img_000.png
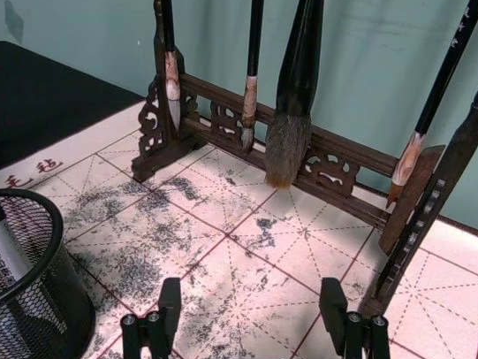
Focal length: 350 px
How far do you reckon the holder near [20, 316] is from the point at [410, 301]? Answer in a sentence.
The distance from the holder near [20, 316] to the point at [410, 301] is 25.9 cm.

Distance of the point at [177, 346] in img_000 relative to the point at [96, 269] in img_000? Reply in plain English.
Straight-line distance, the point at [96, 269] in img_000 to the point at [177, 346] in img_000: 9.2 cm.

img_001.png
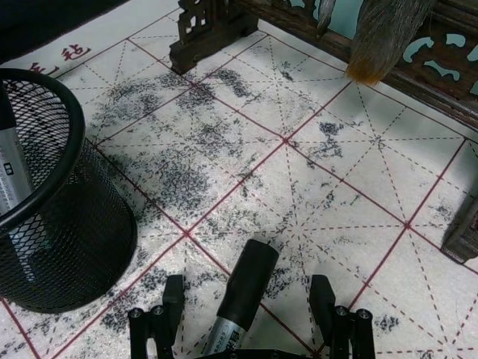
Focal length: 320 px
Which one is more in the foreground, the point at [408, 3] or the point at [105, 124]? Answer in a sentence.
Checking the point at [408, 3] against the point at [105, 124], the one with less depth is the point at [408, 3].

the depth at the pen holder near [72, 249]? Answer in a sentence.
By my estimate, the pen holder near [72, 249] is 13.6 cm from the camera.

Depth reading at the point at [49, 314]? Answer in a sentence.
Seen from the camera, the point at [49, 314] lies at a depth of 16.9 cm.

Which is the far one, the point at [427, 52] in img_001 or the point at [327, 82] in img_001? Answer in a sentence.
Out of the point at [427, 52] in img_001 and the point at [327, 82] in img_001, the one further from the camera is the point at [327, 82] in img_001.

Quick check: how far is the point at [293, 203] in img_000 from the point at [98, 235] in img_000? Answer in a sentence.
Between the point at [293, 203] in img_000 and the point at [98, 235] in img_000, the distance is 18.3 cm.

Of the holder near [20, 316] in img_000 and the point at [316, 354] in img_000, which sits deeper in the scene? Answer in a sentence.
From the camera's viewpoint, the farther of the holder near [20, 316] in img_000 and the point at [316, 354] in img_000 is the point at [316, 354] in img_000.

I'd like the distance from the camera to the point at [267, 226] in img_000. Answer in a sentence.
From where the picture was taken, the point at [267, 226] in img_000 is about 32.0 cm away.

